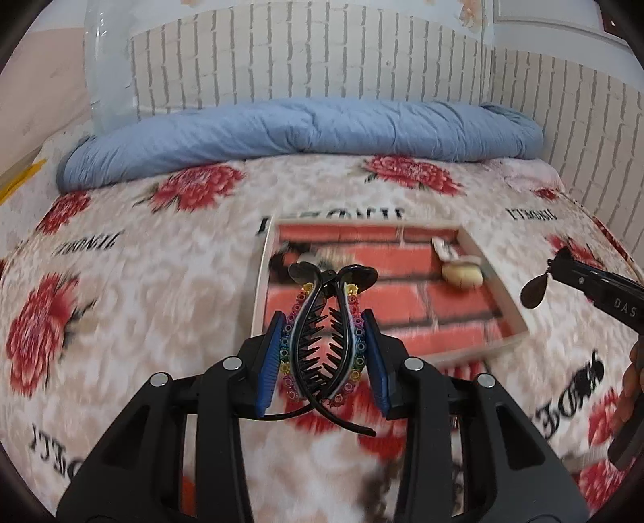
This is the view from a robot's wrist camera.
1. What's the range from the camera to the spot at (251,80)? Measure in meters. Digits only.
0.843
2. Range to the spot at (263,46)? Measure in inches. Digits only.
29.4
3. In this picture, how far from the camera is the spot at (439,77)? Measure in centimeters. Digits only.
90.9
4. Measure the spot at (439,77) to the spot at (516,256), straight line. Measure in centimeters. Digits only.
107.8
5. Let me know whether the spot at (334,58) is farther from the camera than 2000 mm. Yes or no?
no
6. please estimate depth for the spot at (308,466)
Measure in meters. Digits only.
0.157
